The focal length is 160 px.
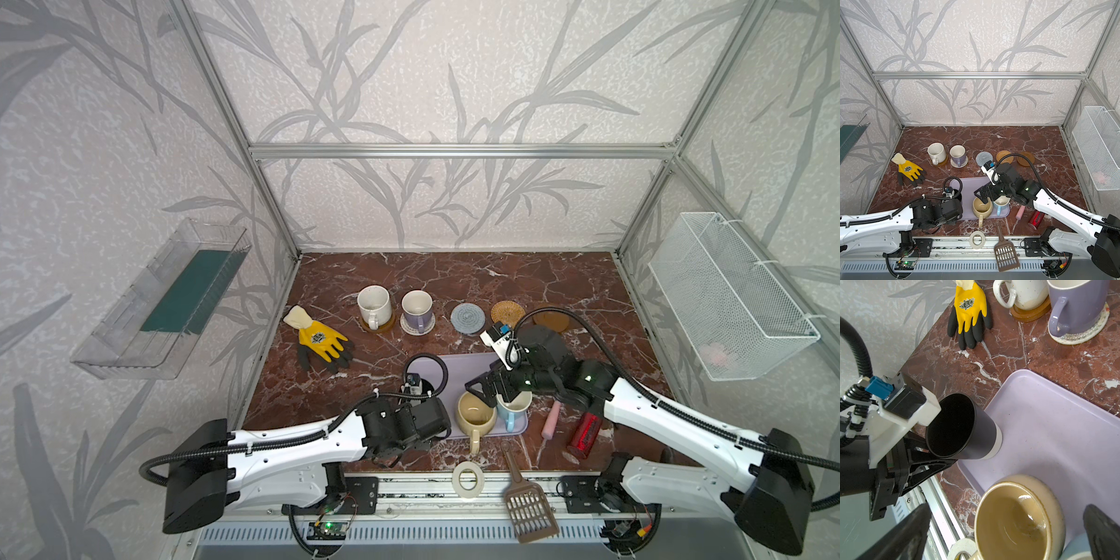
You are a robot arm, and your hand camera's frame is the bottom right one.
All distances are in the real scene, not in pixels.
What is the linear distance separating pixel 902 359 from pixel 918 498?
1.578 ft

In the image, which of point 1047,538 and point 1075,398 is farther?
point 1075,398

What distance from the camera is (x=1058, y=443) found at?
0.767 feet

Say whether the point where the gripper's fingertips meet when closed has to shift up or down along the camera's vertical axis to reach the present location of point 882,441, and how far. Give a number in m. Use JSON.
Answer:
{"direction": "up", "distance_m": 0.029}

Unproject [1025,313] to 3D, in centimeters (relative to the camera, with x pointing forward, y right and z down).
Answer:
(34.3, 10.2, -22.2)

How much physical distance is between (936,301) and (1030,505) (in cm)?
66.1

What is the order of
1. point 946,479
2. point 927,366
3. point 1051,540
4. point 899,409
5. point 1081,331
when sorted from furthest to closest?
point 927,366 → point 946,479 → point 1081,331 → point 899,409 → point 1051,540

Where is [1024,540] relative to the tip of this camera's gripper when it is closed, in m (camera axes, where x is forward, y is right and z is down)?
(0.110, 0.047, 0.100)

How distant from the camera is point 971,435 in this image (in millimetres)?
204

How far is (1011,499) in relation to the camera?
0.710 ft

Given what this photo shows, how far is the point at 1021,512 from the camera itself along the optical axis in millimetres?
226

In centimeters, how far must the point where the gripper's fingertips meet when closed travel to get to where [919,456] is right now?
15.5

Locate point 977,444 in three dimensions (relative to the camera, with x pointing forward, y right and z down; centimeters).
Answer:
(22.2, -0.2, 3.3)

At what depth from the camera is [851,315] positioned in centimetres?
51.5

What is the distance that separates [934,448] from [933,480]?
0.15 metres

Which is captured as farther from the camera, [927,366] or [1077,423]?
[927,366]

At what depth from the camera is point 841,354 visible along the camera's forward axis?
551 millimetres

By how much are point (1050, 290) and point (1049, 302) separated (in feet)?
0.34

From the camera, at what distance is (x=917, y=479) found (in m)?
0.24

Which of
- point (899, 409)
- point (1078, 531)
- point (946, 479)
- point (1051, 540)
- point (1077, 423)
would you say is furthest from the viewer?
point (946, 479)

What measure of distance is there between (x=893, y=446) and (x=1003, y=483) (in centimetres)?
12.5

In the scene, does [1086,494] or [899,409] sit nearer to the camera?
[899,409]

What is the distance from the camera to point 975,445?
0.721 feet

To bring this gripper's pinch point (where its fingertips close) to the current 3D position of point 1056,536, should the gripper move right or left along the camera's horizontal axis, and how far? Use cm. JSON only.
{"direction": "right", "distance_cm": 5.9}

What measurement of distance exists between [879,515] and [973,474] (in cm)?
14.6

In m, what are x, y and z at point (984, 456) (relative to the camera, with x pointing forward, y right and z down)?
(0.270, 0.010, 0.059)

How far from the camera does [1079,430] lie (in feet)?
0.73
